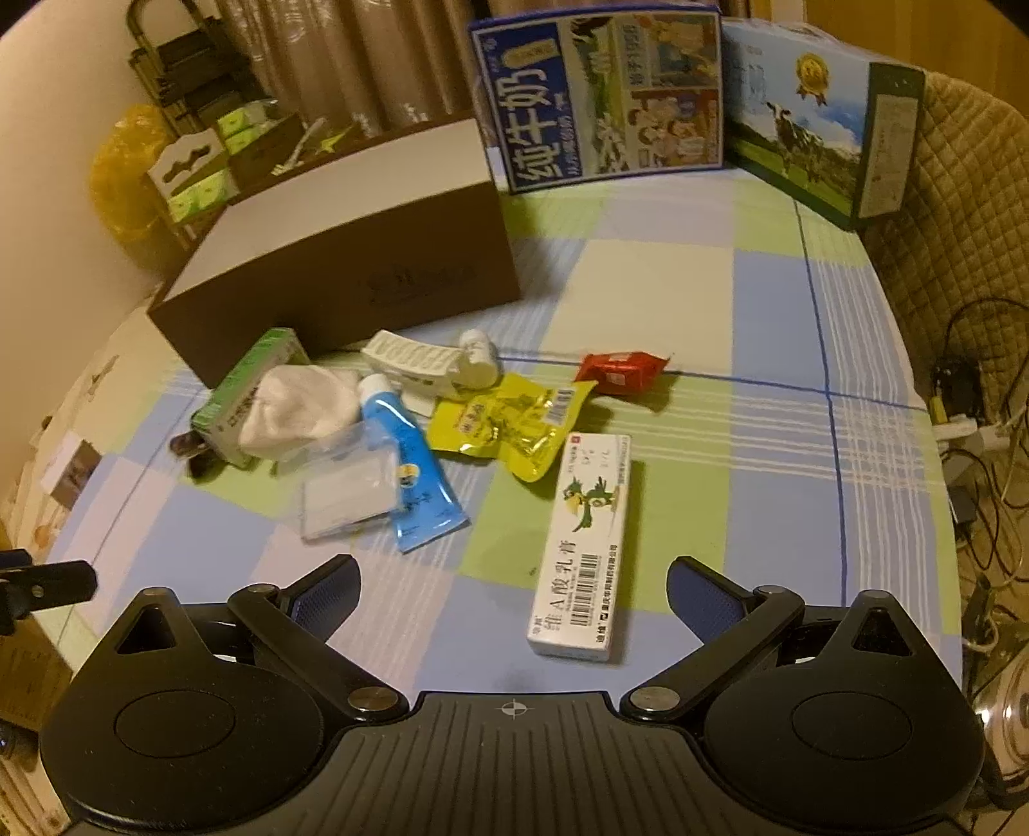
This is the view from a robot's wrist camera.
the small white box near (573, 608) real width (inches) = 1.5
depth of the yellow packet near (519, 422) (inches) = 12.1
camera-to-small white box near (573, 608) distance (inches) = 8.7
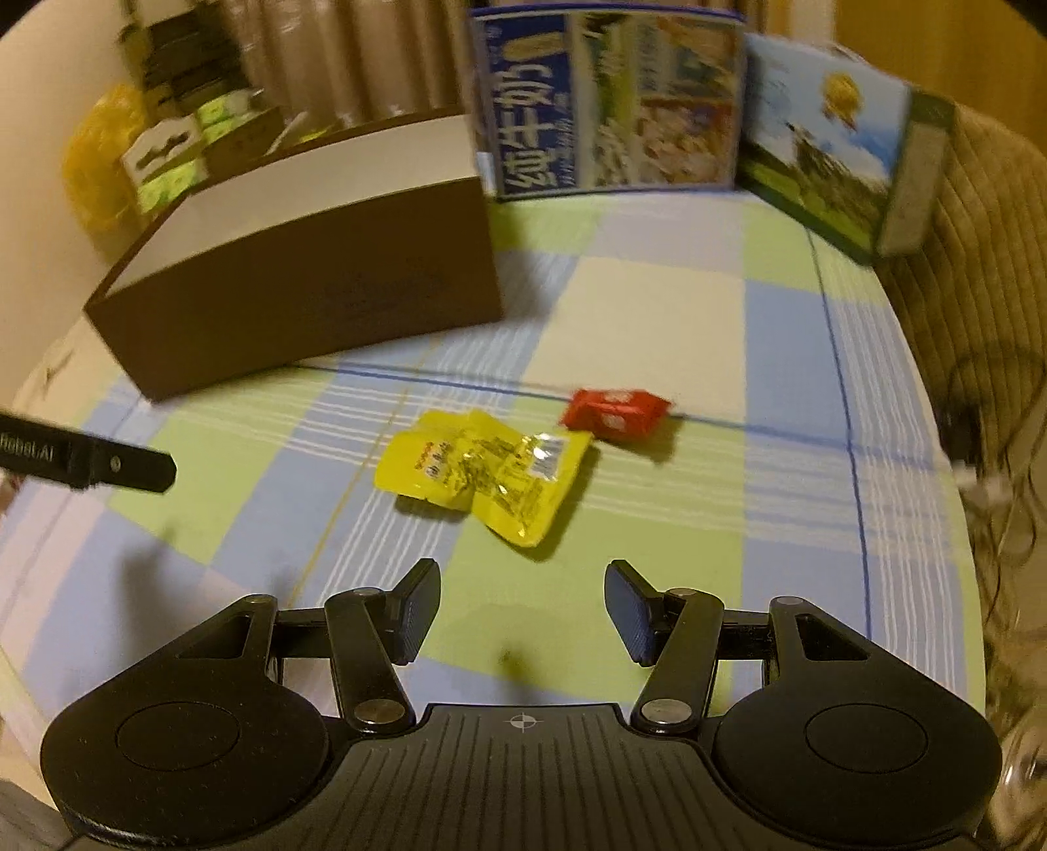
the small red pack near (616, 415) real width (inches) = 1.1
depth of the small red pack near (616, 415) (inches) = 10.4
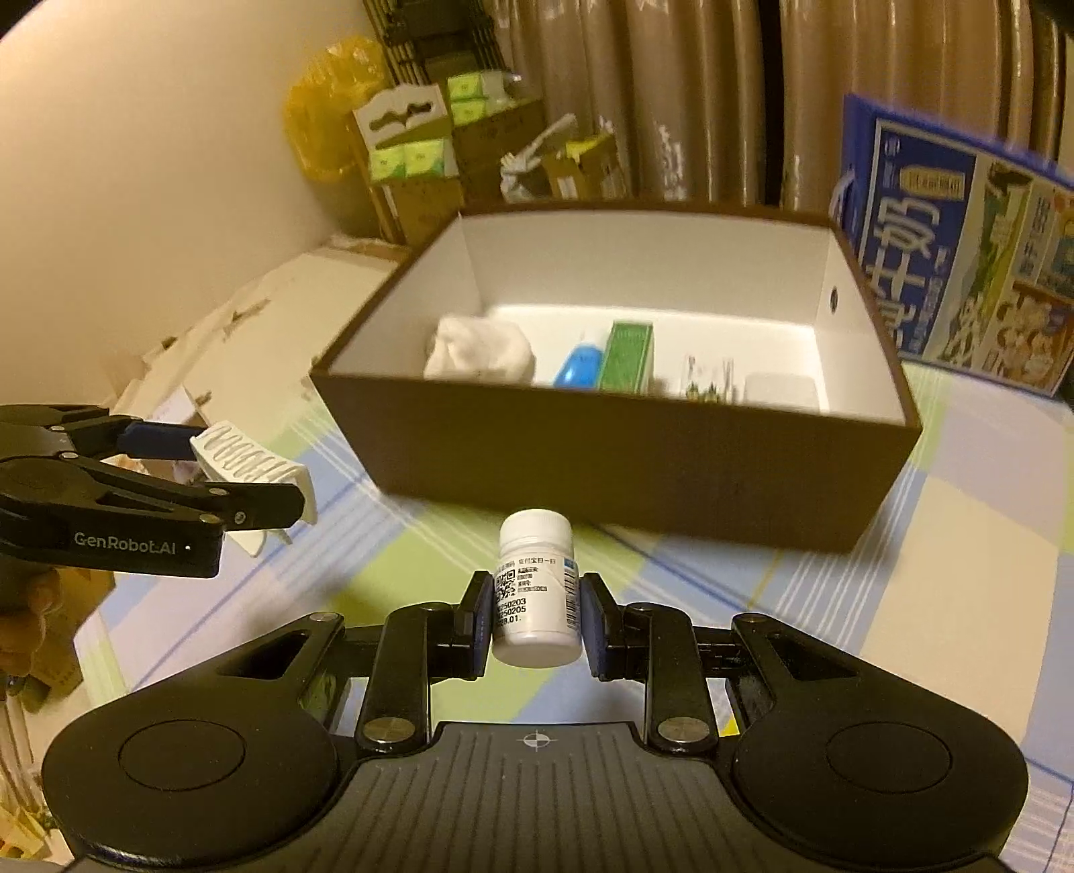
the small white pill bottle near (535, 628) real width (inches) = 0.8
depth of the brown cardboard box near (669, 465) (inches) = 9.9
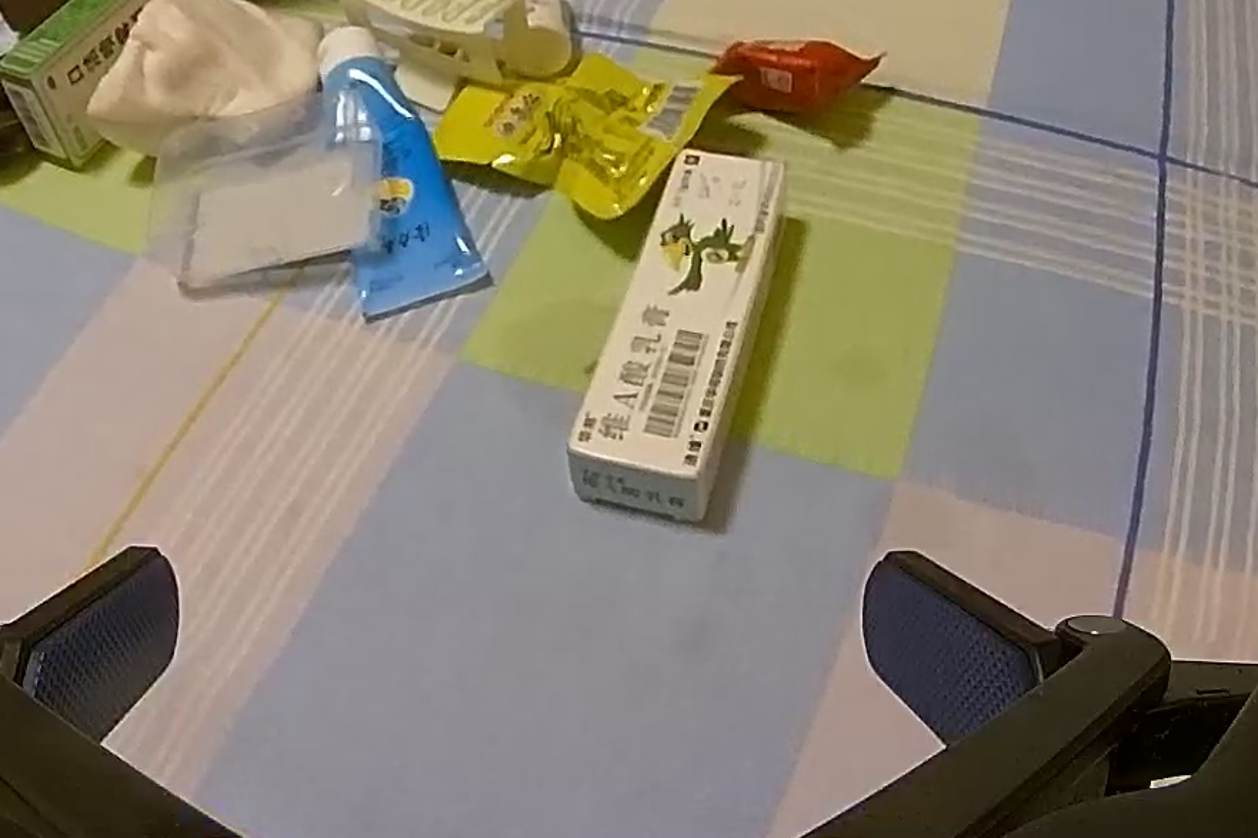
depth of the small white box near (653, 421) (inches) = 11.7
